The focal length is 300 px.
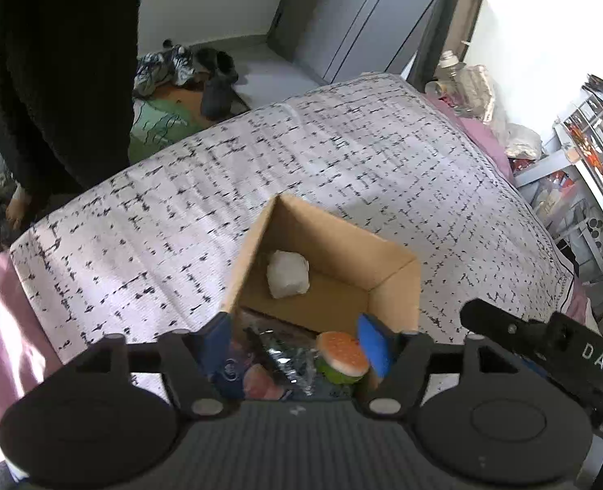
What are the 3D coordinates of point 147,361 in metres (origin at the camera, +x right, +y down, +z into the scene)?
(-0.049, 0.037, 0.083)

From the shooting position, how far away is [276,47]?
56.00 inches

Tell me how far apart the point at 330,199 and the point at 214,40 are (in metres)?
1.289

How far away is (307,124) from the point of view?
45.0 centimetres

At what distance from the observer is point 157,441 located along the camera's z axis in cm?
4.5

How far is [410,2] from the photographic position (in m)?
0.896

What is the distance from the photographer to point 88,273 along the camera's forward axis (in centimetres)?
24.2

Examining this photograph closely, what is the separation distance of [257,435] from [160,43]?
56.25 inches

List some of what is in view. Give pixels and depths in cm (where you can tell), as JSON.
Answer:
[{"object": "open cardboard box", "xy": [397, 296], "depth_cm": 28.6}, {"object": "crinkled foil pack", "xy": [287, 357]}, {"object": "burger toy", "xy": [342, 357], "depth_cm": 26.4}]

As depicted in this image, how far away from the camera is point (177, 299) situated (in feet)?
0.901

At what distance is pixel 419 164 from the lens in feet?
1.726

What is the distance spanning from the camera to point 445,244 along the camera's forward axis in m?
0.434

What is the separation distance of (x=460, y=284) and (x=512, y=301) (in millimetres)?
142

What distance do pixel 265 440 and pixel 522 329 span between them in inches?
4.93

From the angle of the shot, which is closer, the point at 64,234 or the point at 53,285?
the point at 53,285

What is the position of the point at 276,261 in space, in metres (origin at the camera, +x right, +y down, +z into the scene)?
(-0.024, 0.016, 0.296)

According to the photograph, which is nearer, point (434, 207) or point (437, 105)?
point (434, 207)

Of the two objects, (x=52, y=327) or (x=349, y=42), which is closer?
(x=52, y=327)
